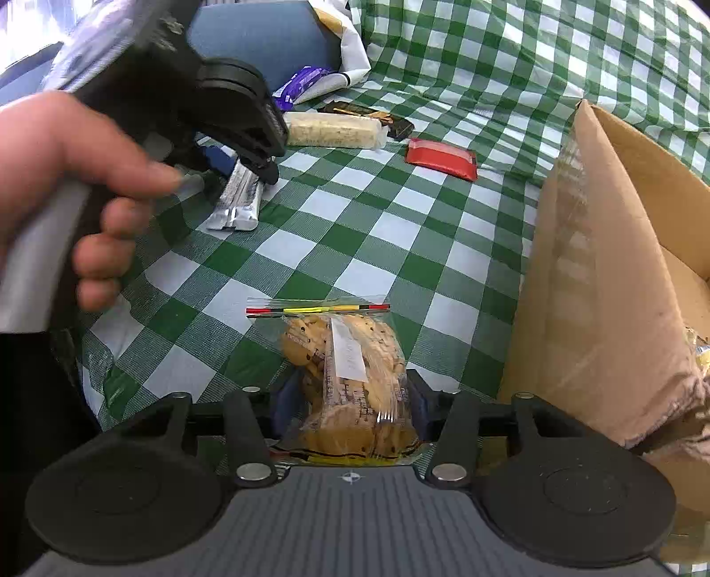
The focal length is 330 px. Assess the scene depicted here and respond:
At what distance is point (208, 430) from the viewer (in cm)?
8.0

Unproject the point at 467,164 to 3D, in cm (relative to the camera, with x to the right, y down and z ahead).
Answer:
(12.8, -14.8, 33.4)

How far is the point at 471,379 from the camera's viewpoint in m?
0.181

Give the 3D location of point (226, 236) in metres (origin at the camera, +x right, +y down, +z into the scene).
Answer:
(-0.093, -0.045, 0.232)

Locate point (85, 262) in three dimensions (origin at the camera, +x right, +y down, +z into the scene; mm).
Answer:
(-111, -14, 105)

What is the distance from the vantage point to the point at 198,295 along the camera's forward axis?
0.196 meters

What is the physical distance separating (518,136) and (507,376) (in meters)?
0.418

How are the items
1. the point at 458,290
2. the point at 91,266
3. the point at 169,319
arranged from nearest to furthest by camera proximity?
the point at 91,266, the point at 169,319, the point at 458,290

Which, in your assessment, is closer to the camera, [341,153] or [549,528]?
[549,528]

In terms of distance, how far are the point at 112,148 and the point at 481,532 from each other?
15.7cm

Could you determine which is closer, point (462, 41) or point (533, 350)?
point (533, 350)

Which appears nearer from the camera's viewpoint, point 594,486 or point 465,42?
point 594,486

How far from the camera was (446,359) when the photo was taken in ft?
0.616

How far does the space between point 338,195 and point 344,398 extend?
0.666 feet

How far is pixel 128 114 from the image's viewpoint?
0.106 m

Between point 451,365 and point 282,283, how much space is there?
0.117 metres

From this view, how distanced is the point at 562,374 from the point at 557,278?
0.227 ft

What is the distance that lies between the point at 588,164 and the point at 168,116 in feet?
0.762

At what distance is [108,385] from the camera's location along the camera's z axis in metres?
0.149

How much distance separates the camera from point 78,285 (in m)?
0.111

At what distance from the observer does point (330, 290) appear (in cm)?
21.1

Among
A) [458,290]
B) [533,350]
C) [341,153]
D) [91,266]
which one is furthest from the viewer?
[341,153]

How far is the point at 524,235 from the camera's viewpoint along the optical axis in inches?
11.03
